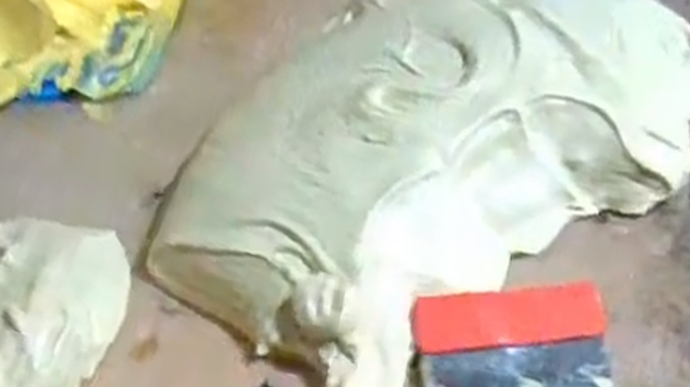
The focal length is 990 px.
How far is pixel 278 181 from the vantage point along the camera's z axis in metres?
0.833

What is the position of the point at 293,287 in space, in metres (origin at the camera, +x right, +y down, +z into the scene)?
(-0.038, 0.071, 0.764)

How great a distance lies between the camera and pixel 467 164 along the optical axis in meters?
0.818

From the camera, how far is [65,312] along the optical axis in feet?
2.602

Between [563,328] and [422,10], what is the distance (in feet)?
1.158

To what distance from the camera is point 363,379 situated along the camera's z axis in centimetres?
72.5

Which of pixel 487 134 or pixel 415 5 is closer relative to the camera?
pixel 487 134

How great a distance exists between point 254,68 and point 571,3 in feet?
1.018

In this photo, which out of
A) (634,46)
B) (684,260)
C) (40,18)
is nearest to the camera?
(684,260)

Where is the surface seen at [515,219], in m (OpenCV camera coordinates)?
(0.140, 0.021, 0.806)

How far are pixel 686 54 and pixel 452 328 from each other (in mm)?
368

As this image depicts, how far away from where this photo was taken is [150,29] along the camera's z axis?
1156mm

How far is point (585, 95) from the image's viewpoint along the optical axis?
0.832 metres

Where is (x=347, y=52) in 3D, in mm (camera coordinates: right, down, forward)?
(3, -133, 935)

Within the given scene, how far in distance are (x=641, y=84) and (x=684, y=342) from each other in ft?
0.855

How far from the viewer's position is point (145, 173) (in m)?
0.935

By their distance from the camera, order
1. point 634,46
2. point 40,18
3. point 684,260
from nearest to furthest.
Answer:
point 684,260 → point 634,46 → point 40,18

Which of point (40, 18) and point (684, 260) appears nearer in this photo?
point (684, 260)

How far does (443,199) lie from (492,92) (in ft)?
0.354

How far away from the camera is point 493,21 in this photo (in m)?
0.903

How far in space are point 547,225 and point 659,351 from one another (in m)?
0.138

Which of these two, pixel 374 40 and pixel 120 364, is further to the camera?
pixel 374 40

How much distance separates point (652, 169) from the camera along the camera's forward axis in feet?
2.659
